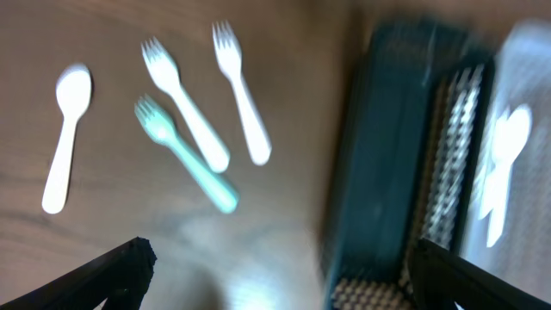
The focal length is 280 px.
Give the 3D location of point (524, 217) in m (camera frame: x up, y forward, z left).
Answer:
(-0.083, 0.372, -0.332)

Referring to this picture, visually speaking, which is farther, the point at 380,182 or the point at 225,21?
the point at 380,182

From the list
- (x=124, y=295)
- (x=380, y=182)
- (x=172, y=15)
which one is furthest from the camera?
(x=380, y=182)

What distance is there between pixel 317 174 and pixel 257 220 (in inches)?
3.55

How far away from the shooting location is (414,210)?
1.095 ft

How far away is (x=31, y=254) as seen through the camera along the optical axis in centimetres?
30.8

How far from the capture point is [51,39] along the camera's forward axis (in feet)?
0.98

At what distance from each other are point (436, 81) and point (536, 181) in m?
0.20

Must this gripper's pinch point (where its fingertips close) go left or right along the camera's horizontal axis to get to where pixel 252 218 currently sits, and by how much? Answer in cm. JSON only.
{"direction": "left", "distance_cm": 2.9}

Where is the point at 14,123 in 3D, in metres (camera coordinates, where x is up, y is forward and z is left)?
(0.034, 0.299, 0.285)

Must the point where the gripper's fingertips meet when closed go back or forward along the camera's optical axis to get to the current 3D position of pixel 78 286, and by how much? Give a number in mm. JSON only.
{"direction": "back", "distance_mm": 32}

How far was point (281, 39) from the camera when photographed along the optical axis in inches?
12.79

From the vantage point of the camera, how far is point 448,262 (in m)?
0.07

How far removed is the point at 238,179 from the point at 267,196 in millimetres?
39

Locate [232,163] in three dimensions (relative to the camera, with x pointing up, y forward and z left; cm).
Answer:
(-0.9, 32.6, 5.3)

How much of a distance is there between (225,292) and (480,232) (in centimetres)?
33.8

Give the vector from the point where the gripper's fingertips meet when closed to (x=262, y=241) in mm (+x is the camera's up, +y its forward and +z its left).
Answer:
(-69, 240, 18)

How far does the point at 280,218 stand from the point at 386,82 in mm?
210

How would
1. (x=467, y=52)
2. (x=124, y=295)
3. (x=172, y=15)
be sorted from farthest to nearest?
(x=172, y=15), (x=467, y=52), (x=124, y=295)

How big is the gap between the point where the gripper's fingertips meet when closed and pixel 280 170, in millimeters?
238

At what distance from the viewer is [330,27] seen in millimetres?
330

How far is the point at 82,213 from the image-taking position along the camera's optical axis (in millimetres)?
311

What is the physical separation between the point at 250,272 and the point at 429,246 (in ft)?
0.94

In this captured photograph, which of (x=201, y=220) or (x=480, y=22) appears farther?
(x=480, y=22)

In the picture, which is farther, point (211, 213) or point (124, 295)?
point (211, 213)

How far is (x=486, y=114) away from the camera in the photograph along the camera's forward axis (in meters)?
0.27

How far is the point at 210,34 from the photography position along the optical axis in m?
0.32
